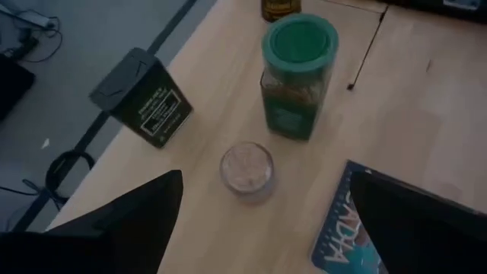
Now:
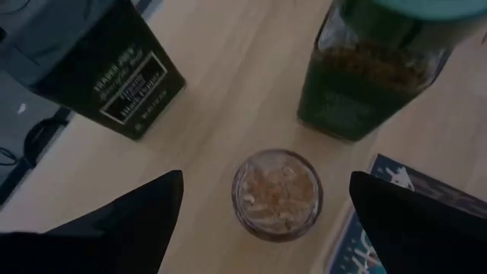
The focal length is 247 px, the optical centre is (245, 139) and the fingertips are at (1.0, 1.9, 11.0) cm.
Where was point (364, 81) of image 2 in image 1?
[288, 101]
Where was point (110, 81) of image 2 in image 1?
[147, 108]
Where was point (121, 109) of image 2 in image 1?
[152, 126]
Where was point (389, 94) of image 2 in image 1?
[302, 106]
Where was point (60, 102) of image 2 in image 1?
[121, 120]
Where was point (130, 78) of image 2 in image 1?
[158, 105]
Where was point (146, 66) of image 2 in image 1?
[167, 98]
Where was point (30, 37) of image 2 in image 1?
[107, 85]
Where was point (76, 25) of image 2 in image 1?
[132, 78]
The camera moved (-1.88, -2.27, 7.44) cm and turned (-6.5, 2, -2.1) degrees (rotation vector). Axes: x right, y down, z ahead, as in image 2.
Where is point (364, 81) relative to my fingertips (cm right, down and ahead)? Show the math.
Same point in image 1: (288, 101)
Lens distortion: small
Without the rotation = (288, 101) rotated by (6.5, -2, 2.1) degrees = (282, 73)
Parallax in x = 282 - 364 = -82 px
Pixels from centre = 282 - 245 = 37 px
Depth = (focal length * move right - pixels from centre * move ahead) / parallax = (247 * (-1.88) - 37 * 7.44) / (-82) = (-464.36 - 275.28) / (-82) = -739.64 / (-82) = 9.0 cm
Right of the camera = (x - centre x) * depth / focal length = (364 - 245) * 9.0 / 247 = 4.3 cm
Down from the camera = (y - centre y) * depth / focal length = (81 - 139) * 9.0 / 247 = -2.1 cm
From the fingertips = (right, down, depth) - fingertips = (4.3, -2.1, 9.0) - (1.0, 1.9, 11.0) = (3.3, -4.0, -2.0) cm
Between the fingers? no
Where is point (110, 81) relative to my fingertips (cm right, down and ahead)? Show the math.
Same point in image 1: (147, 108)
Lens distortion: small
Without the rotation = (147, 108) rotated by (6.5, -2, 2.1) degrees = (136, 74)
Parallax in x = 136 - 110 = 26 px
Pixels from centre = 136 - 245 = -109 px
Depth = (focal length * move right - pixels from centre * move ahead) / parallax = (247 * (-1.88) - (-109) * 7.44) / 26 = (-464.36 - (-810.96)) / 26 = 346.6 / 26 = 13.3 cm
Right of the camera = (x - centre x) * depth / focal length = (110 - 245) * 13.3 / 247 = -7.3 cm
Down from the camera = (y - centre y) * depth / focal length = (81 - 139) * 13.3 / 247 = -3.1 cm
From the fingertips = (right, down, depth) - fingertips = (-7.3, -3.1, 13.3) - (1.0, 1.9, 11.0) = (-8.3, -5.0, 2.3) cm
Between the fingers? no
